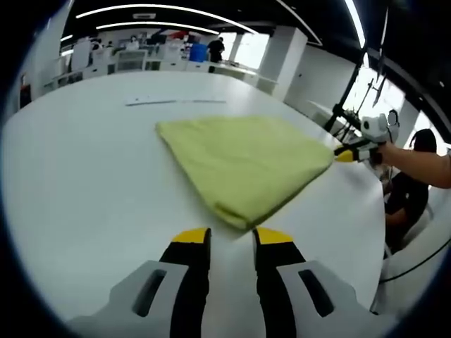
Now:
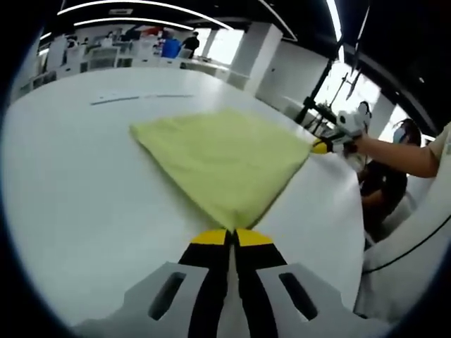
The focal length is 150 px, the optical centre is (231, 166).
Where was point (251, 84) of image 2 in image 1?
[279, 90]
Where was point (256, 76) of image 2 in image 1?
[282, 83]
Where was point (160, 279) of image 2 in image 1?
on the gripper
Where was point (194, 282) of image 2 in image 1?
on the gripper
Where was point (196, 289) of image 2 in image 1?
on the gripper
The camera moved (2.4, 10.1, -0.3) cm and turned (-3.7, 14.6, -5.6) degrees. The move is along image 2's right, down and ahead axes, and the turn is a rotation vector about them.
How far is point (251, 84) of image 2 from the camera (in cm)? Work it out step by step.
In image 1: (279, 90)
Lens distortion: too large to triangulate
Depth ~ 370.3 cm
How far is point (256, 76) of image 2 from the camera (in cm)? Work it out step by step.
In image 1: (282, 83)
Lens distortion: too large to triangulate
Depth ~ 356.8 cm
